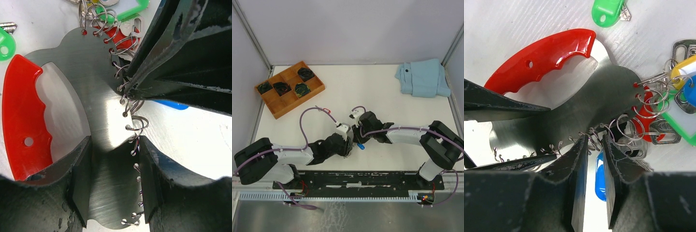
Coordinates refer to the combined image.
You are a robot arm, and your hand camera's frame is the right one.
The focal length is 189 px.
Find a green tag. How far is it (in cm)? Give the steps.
Pixel: (607, 10)
Edges: (591, 13), (620, 13)
Size in pixels = 620 − 591 = 29 px
True size ≈ 2.3 cm
Depth = focal length × true size / size in pixels = 189 × 2.3 / 29 = 15.0 cm
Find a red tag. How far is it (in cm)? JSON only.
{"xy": [648, 123], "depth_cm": 14.4}
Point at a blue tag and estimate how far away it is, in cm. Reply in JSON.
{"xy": [599, 176], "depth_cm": 17.1}
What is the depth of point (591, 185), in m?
0.178
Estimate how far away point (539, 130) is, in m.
0.171
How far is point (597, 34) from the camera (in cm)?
15.0
